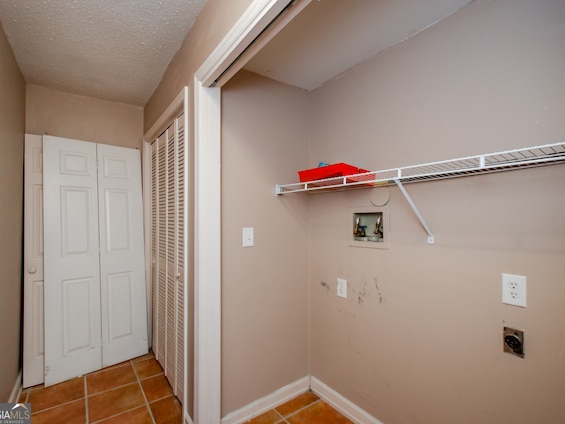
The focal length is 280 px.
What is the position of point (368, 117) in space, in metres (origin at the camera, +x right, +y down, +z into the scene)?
(0.52, -0.57, 1.68)

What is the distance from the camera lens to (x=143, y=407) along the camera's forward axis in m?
1.86

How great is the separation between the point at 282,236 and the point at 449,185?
1049 mm

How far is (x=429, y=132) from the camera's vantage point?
54.5 inches

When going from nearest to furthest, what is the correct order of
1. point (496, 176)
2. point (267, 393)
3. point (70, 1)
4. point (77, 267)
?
1. point (496, 176)
2. point (70, 1)
3. point (267, 393)
4. point (77, 267)

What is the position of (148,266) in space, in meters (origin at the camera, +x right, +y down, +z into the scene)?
(-1.23, 0.50, 2.58)

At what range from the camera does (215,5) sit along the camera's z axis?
1348mm

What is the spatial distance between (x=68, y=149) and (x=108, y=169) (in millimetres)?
310

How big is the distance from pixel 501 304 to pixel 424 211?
50 cm

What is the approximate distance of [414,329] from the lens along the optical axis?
144 centimetres

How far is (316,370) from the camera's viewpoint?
202 cm

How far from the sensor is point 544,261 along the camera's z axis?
1.03 metres

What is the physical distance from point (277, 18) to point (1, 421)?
87.1 inches

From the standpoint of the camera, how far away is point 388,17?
1.34 metres

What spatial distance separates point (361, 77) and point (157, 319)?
2460mm

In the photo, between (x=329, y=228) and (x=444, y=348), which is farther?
(x=329, y=228)

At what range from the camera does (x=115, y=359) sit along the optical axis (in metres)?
2.38

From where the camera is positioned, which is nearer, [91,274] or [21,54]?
[21,54]

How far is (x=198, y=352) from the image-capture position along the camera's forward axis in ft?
4.97

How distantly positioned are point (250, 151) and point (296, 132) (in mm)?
425

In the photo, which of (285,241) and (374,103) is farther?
(285,241)

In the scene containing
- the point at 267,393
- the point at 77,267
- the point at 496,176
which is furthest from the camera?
the point at 77,267

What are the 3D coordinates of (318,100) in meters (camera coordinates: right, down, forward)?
(0.27, -0.82, 2.03)
